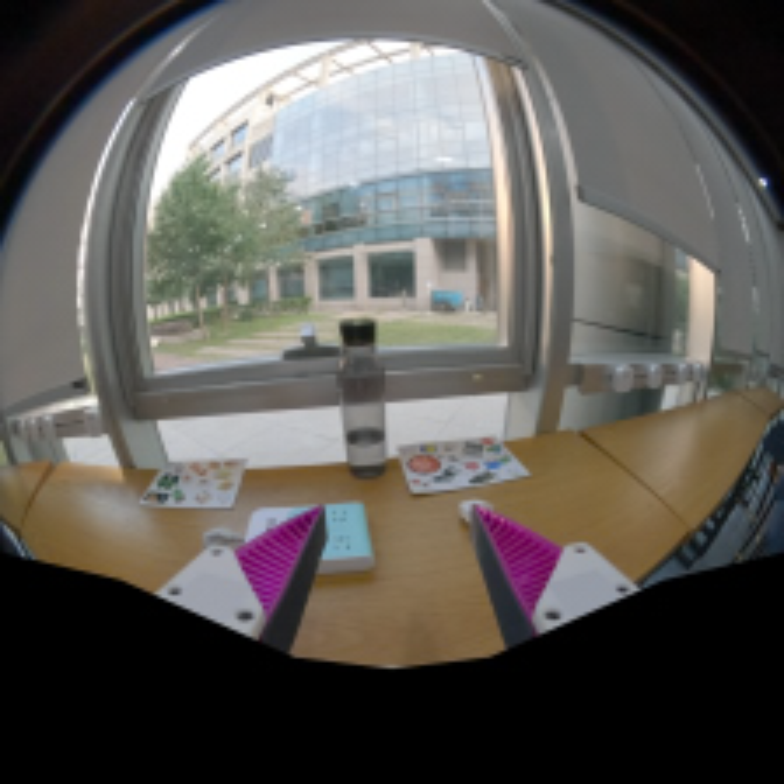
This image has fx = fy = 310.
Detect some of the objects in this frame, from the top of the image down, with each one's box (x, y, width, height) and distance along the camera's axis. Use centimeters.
1. clear water bottle: [340, 318, 45, 162]; 44.3 cm
2. small white object: [609, 364, 25, 28]; 63.8 cm
3. sticker sheet: [399, 438, 129, 56]; 52.1 cm
4. sticker sheet: [140, 458, 105, 50]; 47.0 cm
5. white and blue power strip: [245, 500, 129, 74]; 32.5 cm
6. small white object: [532, 542, 105, 92]; 6.8 cm
7. small white object: [158, 546, 108, 94]; 6.9 cm

